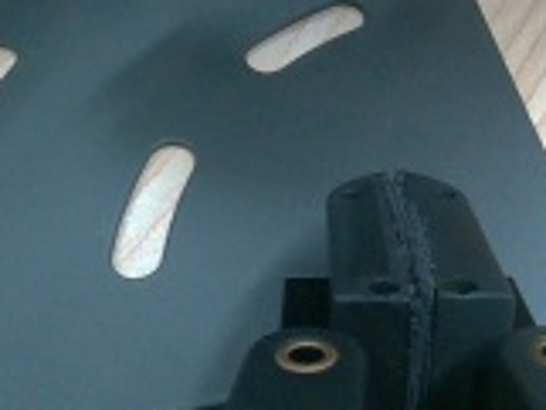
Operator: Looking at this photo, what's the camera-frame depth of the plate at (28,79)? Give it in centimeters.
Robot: 13.3 cm
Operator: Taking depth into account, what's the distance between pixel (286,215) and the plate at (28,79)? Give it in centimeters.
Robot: 5.4 cm
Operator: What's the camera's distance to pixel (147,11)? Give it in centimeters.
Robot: 14.2 cm
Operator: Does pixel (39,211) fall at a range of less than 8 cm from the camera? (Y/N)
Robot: N
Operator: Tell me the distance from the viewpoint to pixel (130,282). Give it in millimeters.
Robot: 112 mm
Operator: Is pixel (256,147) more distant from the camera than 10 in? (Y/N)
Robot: N
